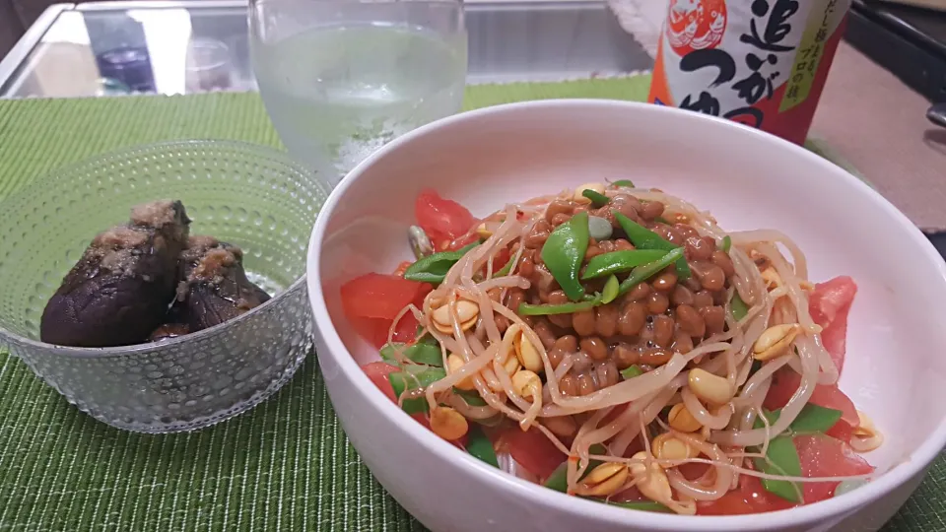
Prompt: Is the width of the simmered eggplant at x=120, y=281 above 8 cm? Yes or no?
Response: no

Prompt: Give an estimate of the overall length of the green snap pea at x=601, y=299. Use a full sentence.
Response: The overall length of the green snap pea at x=601, y=299 works out to 4.8 cm.

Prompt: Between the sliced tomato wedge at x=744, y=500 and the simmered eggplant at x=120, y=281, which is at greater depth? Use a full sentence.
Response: Given the sliced tomato wedge at x=744, y=500 and the simmered eggplant at x=120, y=281, the farther one from the lens is the simmered eggplant.

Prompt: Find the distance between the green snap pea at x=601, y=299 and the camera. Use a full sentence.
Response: In this image, the depth of the green snap pea at x=601, y=299 is roughly 26.1 cm.

